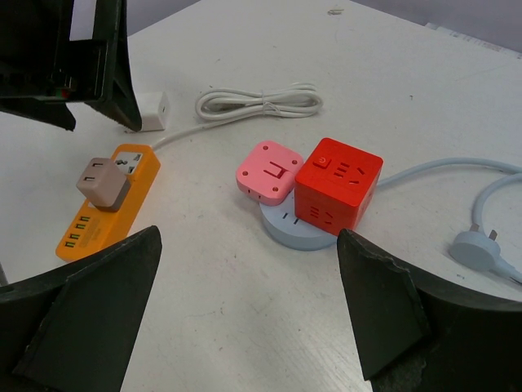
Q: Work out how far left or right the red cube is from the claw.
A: Approximately 6.8 cm right.
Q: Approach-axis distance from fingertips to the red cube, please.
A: 10.0 cm ahead.
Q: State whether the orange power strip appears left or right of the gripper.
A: From what I can see, left.
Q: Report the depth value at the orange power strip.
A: The depth is 33.6 cm.
